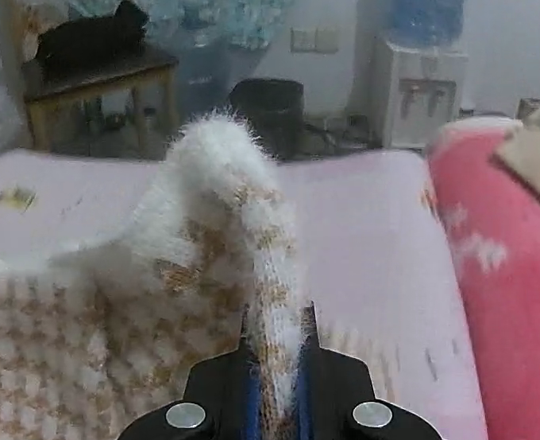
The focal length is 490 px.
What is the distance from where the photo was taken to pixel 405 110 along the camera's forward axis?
1.546m

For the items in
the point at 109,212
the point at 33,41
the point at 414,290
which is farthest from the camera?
the point at 33,41

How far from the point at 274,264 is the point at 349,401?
0.128ft

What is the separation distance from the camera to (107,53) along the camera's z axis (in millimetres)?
1163

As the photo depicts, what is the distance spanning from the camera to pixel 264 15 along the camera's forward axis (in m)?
1.573

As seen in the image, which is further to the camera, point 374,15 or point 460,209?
point 374,15

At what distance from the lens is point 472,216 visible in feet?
1.494

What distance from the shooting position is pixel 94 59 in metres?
1.142

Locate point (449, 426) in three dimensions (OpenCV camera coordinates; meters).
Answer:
(0.116, 0.137, 0.286)

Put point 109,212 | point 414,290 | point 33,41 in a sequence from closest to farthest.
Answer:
point 414,290 → point 109,212 → point 33,41

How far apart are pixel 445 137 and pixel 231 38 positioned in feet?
3.922

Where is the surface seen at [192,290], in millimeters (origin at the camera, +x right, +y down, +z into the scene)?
(-20, 18, 125)

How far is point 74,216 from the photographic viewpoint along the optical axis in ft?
1.688

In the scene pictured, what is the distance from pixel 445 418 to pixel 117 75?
1043 millimetres

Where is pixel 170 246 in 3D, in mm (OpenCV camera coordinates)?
(-26, 7, 126)

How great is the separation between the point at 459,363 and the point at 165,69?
1.023 meters

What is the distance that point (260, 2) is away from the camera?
61.28 inches

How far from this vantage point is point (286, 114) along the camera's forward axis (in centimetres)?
143.7

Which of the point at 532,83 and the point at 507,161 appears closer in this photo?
the point at 507,161

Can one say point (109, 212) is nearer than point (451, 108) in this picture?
Yes

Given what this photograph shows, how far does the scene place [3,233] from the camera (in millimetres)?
482

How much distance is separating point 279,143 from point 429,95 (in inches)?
20.49

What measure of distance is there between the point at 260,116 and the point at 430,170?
942mm
